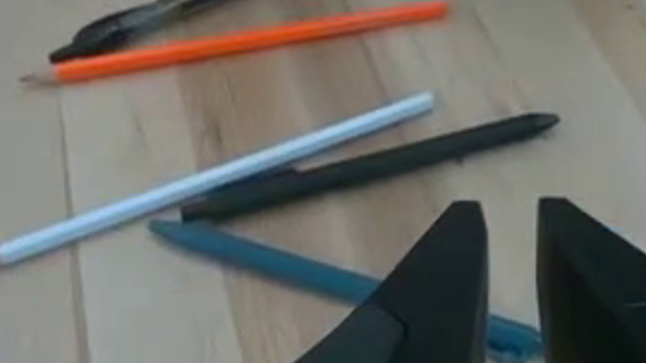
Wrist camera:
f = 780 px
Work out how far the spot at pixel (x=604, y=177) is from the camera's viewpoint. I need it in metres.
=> 0.292
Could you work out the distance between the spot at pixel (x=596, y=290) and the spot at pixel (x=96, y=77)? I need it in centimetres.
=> 27.5
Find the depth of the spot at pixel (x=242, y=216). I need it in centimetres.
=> 28.6
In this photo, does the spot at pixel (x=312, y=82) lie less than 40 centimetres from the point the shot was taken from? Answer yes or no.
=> yes
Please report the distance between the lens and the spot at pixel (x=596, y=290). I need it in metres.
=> 0.076
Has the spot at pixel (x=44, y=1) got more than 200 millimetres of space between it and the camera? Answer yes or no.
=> yes
